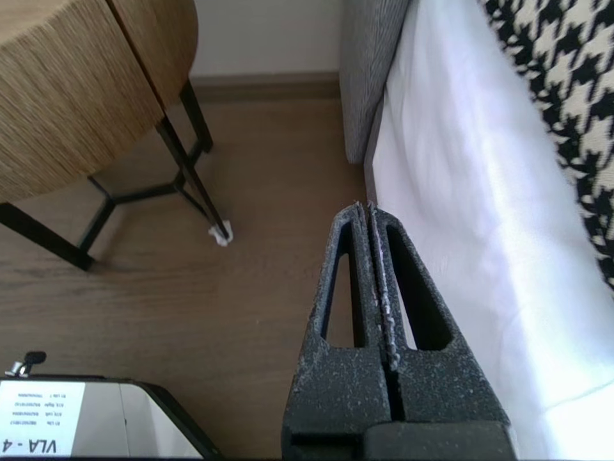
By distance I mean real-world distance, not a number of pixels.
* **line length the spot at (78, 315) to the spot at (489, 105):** 80.5 centimeters.
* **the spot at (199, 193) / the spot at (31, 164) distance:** 30.8 centimeters.
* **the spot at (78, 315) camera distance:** 80.1 centimeters.
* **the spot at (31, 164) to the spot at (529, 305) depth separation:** 13.2 centimeters.
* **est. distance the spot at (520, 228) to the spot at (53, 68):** 34.7 centimeters.
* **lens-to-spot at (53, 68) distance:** 31.1 centimeters.
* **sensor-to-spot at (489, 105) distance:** 28.3 centimeters.
